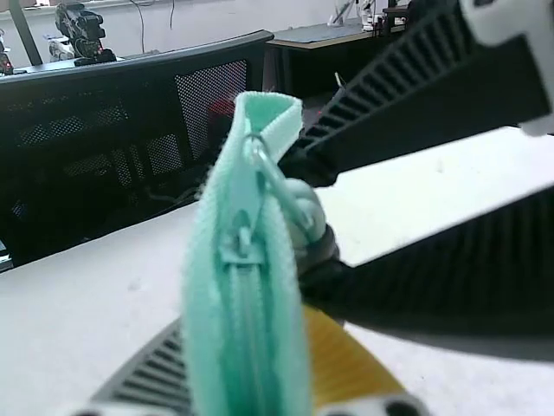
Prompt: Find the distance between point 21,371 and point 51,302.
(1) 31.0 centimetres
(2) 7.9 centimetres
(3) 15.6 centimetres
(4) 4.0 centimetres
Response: (2)

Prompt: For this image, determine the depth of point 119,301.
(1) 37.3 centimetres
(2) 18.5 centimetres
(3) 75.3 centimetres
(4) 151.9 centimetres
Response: (1)

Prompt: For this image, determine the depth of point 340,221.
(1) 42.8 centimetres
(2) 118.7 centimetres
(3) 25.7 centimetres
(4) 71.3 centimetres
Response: (1)

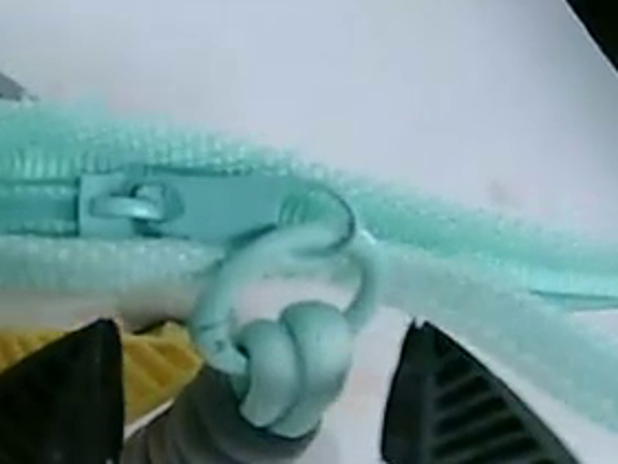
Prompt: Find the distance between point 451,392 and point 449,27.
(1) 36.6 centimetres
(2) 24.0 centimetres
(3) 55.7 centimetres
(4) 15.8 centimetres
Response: (1)

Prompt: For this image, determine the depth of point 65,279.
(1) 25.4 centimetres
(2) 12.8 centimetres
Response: (2)

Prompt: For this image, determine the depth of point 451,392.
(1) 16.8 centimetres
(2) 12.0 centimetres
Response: (2)

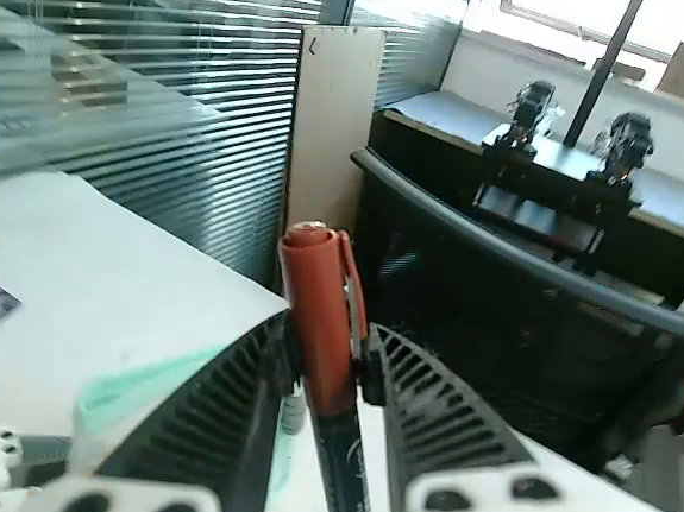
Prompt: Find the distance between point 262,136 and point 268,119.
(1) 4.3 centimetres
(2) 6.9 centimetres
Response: (1)

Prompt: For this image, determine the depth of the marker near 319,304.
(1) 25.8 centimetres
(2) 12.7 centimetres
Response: (2)

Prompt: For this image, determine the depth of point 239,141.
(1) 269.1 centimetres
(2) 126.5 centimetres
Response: (2)

